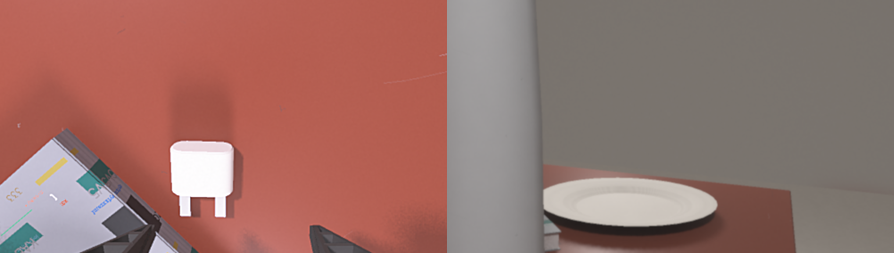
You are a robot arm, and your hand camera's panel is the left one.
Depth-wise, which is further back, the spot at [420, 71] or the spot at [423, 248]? The spot at [423, 248]
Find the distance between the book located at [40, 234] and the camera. About 9.6 inches
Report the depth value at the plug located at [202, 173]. About 8.7 inches
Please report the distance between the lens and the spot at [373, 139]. About 9.0 inches
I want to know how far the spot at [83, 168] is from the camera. About 8.9 inches
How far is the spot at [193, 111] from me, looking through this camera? About 9.1 inches
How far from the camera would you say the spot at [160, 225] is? About 9.8 inches
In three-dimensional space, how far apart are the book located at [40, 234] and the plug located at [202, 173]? About 4.4 inches
